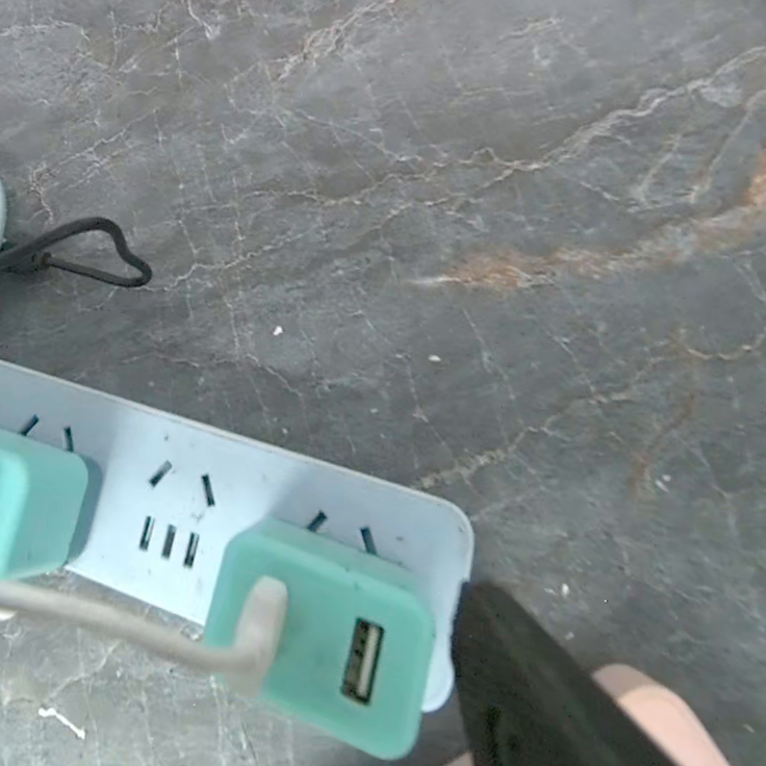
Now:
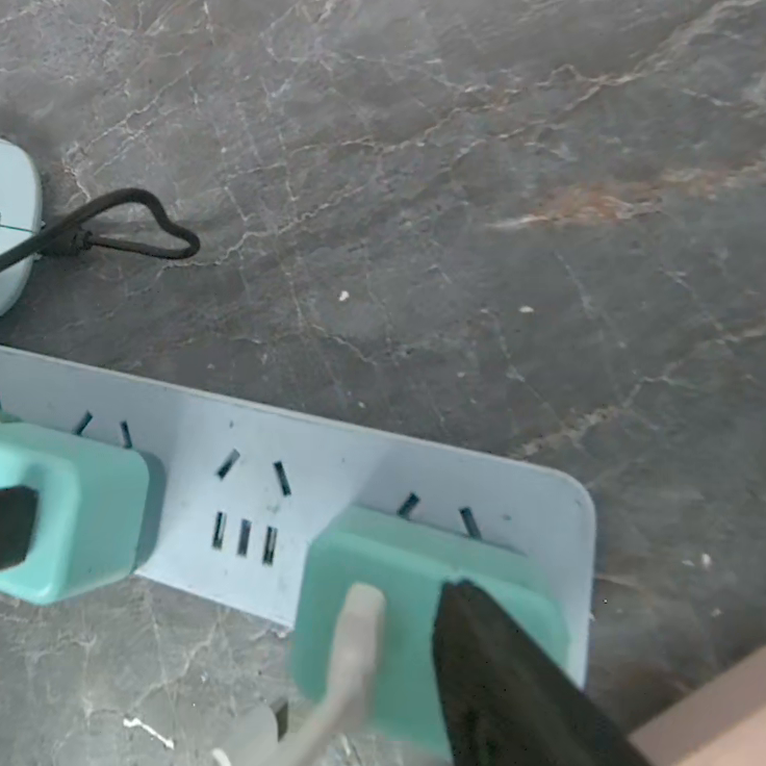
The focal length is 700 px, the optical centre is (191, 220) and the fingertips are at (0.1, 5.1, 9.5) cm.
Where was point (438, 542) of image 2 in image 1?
[341, 554]
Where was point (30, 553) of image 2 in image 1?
out of view
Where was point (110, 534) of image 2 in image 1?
[48, 528]
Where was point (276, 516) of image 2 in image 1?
[199, 524]
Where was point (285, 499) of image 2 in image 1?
[209, 508]
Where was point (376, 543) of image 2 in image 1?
[289, 549]
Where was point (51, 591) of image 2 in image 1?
out of view
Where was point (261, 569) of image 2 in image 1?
[181, 571]
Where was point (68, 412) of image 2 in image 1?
[15, 414]
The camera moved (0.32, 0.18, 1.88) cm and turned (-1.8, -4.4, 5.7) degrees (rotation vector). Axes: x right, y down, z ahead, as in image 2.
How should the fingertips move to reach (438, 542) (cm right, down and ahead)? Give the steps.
Match in image 1: (341, 554)
Lens distortion: small, but non-square pixels can throw off triangulation
Depth by eye ≈ 12.8 cm
Right of the camera ≈ 4.5 cm
Down from the camera ≈ 5.5 cm
Offset = (right, down, depth) − fingertips = (4.5, 5.5, 12.8) − (0.1, 5.1, 9.5) = (4.4, 0.4, 3.3) cm
Is that point where the fingertips would close? no
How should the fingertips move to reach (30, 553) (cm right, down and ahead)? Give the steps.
Match in image 1: out of view, so can't triangulate
Depth by eye ≈ 13.6 cm
Right of the camera ≈ -3.1 cm
Down from the camera ≈ 6.0 cm
Offset = (right, down, depth) − fingertips = (-3.1, 6.0, 13.6) − (0.1, 5.1, 9.5) = (-3.2, 0.9, 4.1) cm
Is that point where the fingertips would close? no
